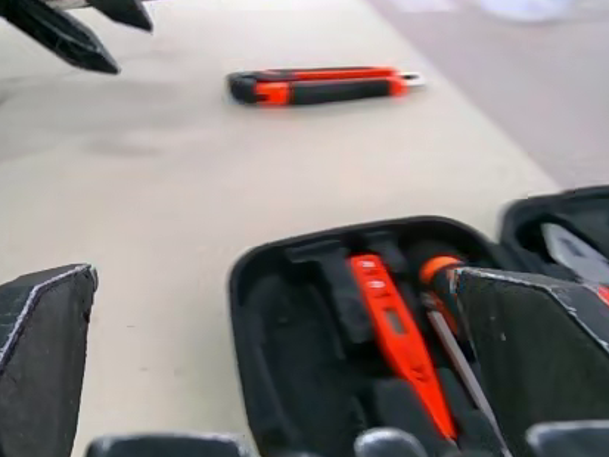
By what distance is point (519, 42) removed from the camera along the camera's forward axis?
575mm

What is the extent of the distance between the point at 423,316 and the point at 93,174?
0.233 metres

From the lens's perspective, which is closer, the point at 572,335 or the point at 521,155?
the point at 572,335

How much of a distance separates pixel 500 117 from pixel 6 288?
0.447 m

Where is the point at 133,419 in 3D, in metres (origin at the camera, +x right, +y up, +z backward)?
(-0.076, -0.085, -0.250)

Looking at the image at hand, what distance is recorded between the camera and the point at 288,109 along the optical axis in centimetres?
45.9

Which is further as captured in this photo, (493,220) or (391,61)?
(391,61)

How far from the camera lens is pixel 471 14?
2.034 ft

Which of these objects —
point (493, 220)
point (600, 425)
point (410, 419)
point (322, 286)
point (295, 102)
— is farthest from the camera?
point (295, 102)

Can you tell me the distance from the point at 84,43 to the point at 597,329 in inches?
15.11

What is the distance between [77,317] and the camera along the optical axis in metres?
0.089

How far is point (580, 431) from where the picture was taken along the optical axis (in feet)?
0.176

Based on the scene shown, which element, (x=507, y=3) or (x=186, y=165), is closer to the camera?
(x=186, y=165)

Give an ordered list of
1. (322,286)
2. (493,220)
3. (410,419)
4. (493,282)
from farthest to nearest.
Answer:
(493,220) > (322,286) > (410,419) > (493,282)

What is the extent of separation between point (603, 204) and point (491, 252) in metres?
0.085

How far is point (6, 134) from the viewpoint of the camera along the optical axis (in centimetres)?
41.1

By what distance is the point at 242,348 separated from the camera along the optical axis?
253 millimetres

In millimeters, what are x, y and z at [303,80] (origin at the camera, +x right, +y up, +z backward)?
(-2, 115, -467)

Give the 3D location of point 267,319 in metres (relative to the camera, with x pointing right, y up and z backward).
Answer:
(-0.018, -0.044, -0.284)

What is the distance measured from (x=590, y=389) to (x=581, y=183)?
0.374 m

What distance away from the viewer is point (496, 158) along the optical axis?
42.5cm

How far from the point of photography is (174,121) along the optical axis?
436 millimetres

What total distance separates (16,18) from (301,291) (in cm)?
27.1
